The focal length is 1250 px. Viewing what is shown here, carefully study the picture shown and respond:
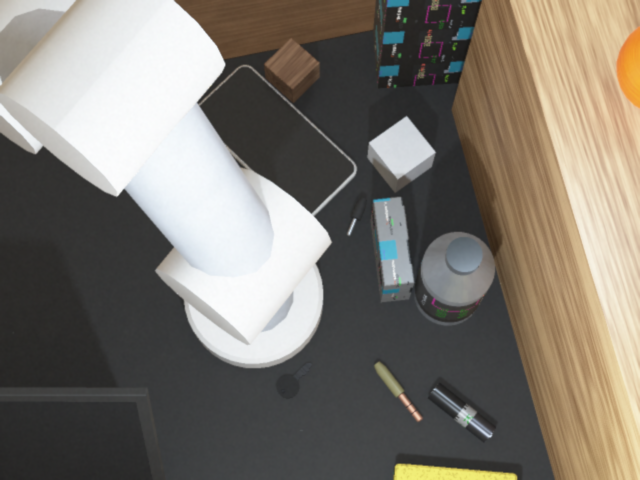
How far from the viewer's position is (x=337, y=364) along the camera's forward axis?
1.16 m

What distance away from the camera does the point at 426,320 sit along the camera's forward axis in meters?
1.17

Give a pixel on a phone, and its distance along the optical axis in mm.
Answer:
(276, 139), 1209 mm

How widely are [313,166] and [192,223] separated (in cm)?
34.3

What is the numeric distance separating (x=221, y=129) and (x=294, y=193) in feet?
0.32

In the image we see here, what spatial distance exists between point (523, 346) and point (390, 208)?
175 mm

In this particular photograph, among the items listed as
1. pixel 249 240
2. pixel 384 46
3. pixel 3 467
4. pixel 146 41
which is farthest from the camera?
pixel 384 46

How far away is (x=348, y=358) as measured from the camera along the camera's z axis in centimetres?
116.4

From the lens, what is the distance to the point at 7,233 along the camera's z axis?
1.20 meters

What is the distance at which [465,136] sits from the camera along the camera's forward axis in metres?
1.19

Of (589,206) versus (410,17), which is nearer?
(589,206)

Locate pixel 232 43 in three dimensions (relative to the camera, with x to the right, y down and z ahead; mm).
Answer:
(-132, -296, 1888)

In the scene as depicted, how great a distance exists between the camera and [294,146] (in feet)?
3.96

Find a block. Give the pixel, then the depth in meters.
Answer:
[401,154], 1.167 meters

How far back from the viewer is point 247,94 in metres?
1.22

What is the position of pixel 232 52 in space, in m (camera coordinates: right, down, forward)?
(-0.134, -0.287, 1.920)

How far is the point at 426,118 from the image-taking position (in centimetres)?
122.3

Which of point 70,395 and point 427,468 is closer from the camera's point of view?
point 70,395

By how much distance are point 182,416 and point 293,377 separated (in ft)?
0.35
